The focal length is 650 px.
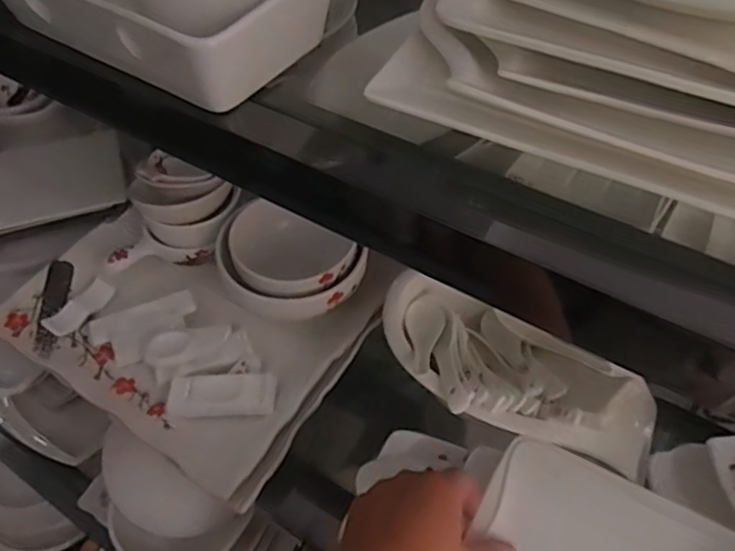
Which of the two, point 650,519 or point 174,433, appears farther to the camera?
point 174,433

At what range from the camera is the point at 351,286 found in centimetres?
63.8

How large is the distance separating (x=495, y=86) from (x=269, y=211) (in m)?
0.370

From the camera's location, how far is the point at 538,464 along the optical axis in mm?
537

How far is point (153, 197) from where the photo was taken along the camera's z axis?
69.8 cm

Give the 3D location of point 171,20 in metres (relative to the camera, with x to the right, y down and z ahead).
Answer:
(-0.122, -0.160, 0.392)

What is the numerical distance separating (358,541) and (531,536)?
0.172 meters

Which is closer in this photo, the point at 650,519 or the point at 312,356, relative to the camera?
the point at 650,519

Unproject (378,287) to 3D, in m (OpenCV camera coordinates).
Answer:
(0.011, 0.011, 0.656)

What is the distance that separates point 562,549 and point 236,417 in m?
0.294

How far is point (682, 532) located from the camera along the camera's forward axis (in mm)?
512

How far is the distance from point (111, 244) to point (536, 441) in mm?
499

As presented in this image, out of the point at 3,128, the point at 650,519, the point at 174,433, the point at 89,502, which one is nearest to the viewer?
the point at 650,519

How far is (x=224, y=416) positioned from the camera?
597mm

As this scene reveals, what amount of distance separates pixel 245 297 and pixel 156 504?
380 mm

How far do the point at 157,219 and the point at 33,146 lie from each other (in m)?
0.315

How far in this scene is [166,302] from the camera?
68.7 cm

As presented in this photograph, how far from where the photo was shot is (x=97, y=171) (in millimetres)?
912

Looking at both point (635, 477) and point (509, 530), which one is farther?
point (635, 477)

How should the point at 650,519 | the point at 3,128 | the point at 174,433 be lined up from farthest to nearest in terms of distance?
1. the point at 3,128
2. the point at 174,433
3. the point at 650,519

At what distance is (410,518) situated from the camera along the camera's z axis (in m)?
0.446

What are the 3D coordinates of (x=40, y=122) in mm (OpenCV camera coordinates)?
(-439, -206, 844)

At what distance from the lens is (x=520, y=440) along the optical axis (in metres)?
0.538
